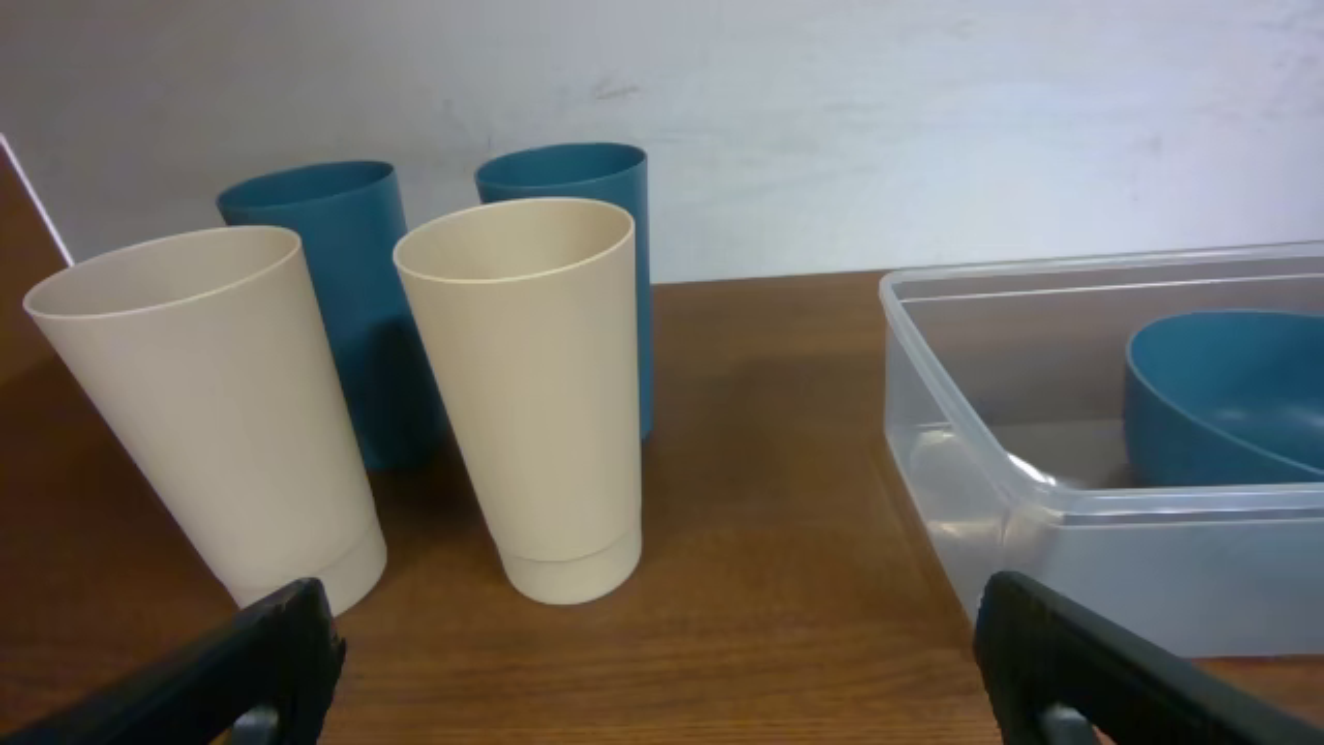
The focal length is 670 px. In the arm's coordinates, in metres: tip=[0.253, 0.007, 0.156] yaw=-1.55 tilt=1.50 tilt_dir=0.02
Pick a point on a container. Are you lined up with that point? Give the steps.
Container: pixel (1188, 559)
Going straight down, the gripper lands: below the picture
Offset right in the picture ≈ 0.171 m
Offset up in the picture ≈ 0.097 m
Picture right, in the arm's axes = (cos(yaw), sin(yaw)) = (cos(-1.55), sin(-1.55)) = (0.021, -1.000)
Picture up, in the arm's axes = (-sin(yaw), cos(yaw)) = (1.000, 0.021)
Move = offset right × picture right + offset up × picture up = 0.171 × (0.021, -1.000) + 0.097 × (1.000, 0.021) = (0.101, -0.169) m
Target = tip + move = (0.253, 0.007) + (0.101, -0.169) = (0.354, -0.162) m
Length of the move = √(0.101² + (-0.169)²) = 0.197 m
Lined up (within 0.02 m)? 0.197 ≥ 0.02, so no
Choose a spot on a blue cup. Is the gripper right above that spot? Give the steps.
Blue cup: pixel (334, 199)
Going straight down, the gripper lands: below the picture
Offset right in the picture ≈ -0.161 m
Offset up in the picture ≈ 0.257 m
Picture right, in the arm's axes = (cos(yaw), sin(yaw)) = (cos(-1.55), sin(-1.55)) = (0.021, -1.000)
Picture up, in the arm's axes = (-sin(yaw), cos(yaw)) = (1.000, 0.021)
Move = offset right × picture right + offset up × picture up = -0.161 × (0.021, -1.000) + 0.257 × (1.000, 0.021) = (0.254, 0.166) m
Target = tip + move = (0.253, 0.007) + (0.254, 0.166) = (0.507, 0.173) m
Length of the move = √(0.254² + 0.166²) = 0.303 m
Lined up (within 0.02 m)? 0.303 ≥ 0.02, so no
